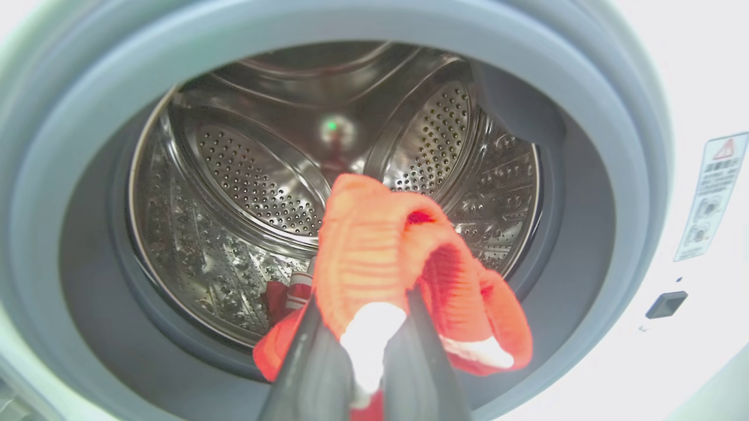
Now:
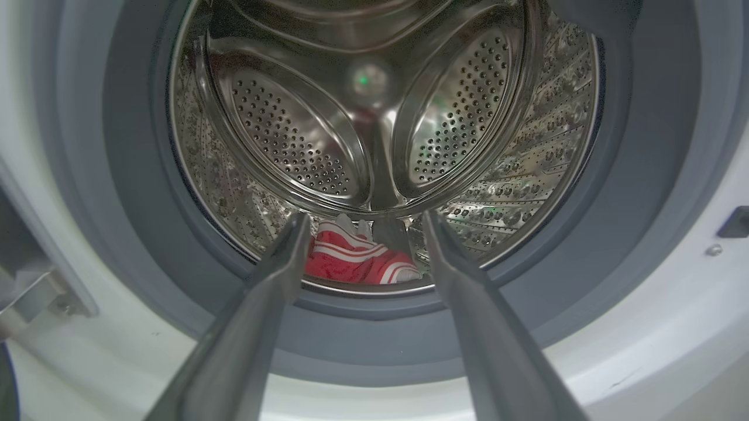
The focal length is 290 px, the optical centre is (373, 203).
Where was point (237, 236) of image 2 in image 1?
[207, 313]
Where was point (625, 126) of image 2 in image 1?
[563, 216]
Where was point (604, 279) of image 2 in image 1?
[553, 351]
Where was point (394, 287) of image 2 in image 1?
hidden
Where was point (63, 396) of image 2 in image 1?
out of view
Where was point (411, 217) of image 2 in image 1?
hidden
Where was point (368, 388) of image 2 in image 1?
out of view
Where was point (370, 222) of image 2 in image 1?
hidden
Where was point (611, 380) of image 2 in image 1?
out of view
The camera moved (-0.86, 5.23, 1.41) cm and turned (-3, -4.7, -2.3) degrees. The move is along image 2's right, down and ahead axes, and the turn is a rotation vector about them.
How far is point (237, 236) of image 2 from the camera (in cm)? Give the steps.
Same point in image 1: (207, 313)
Lens distortion: small
Corrected for the turn = (207, 313) rotated by (3, 4.7, 2.3) degrees = (236, 286)
Shift in y = 286 - 236 = 50 px
Pixels from centre = 286 - 203 = 83 px
Depth = (focal length × move down - pixels from centre × move ahead) / shift = (290 × 5.23 - 83 × 1.41) / 50 = (1516.7 - 117.03) / 50 = 1399.67 / 50 = 28.0 cm
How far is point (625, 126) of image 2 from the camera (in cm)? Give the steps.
Same point in image 1: (563, 216)
Lens distortion: too large to triangulate
Estimated depth ≈ 17.1 cm
